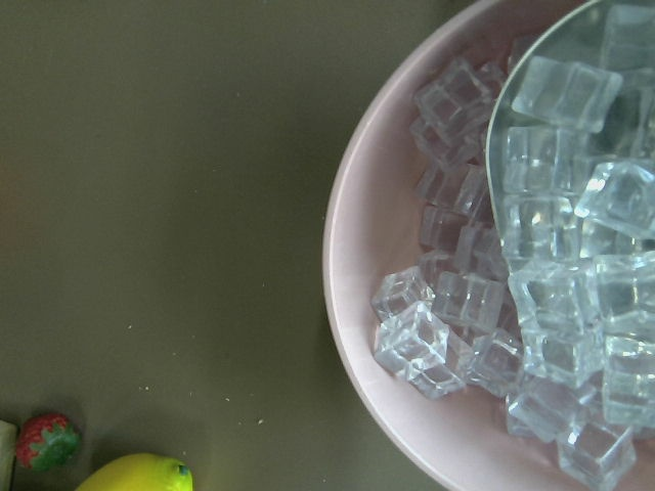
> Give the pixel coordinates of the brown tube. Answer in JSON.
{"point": null}
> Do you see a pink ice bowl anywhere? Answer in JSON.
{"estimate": true}
